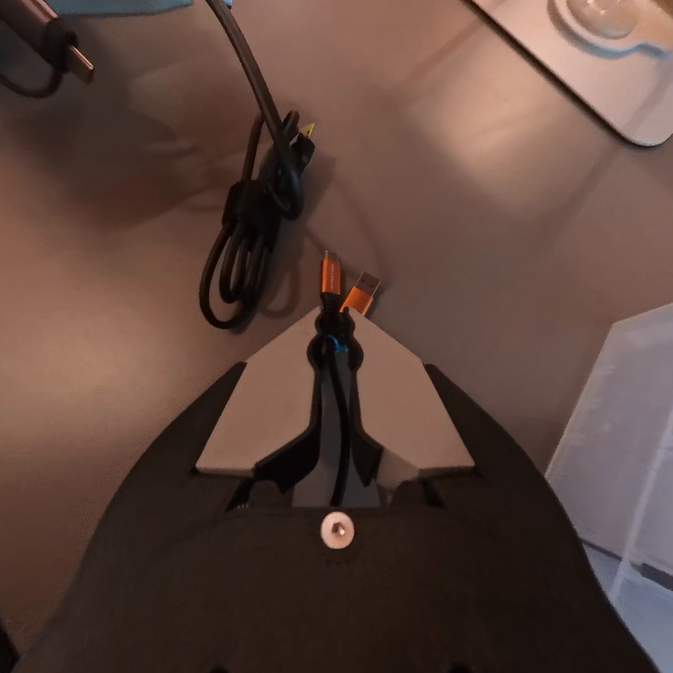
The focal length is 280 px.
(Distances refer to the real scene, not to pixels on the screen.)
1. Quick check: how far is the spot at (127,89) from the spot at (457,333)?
About 25.5 cm
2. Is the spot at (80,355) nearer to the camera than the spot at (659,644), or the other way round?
The spot at (659,644)
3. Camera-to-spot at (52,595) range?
About 12.0 cm
